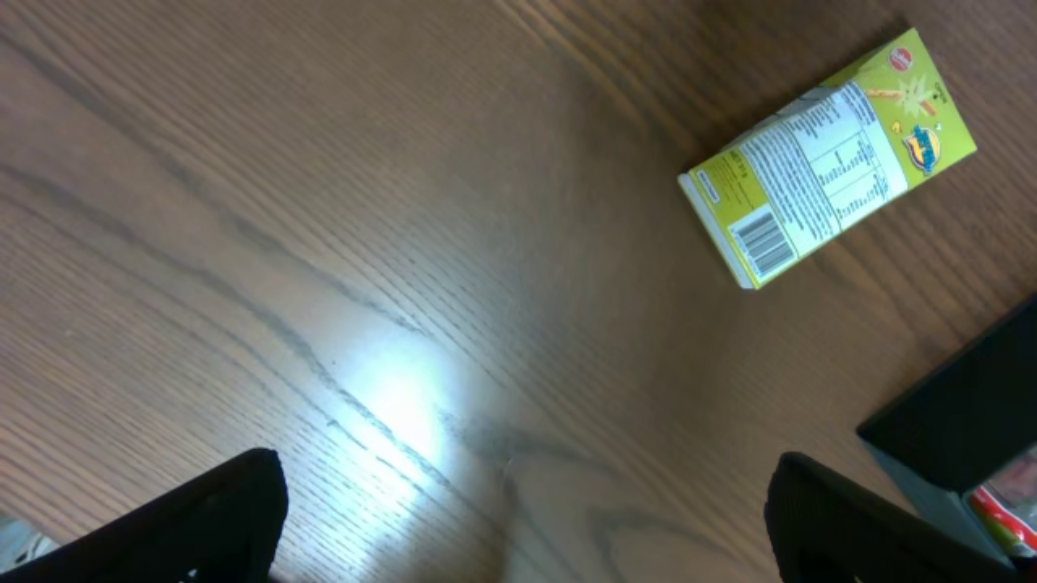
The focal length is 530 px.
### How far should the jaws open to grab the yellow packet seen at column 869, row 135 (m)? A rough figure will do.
Something like 0.07 meters.

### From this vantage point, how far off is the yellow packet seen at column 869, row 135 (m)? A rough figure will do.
Roughly 0.29 meters.

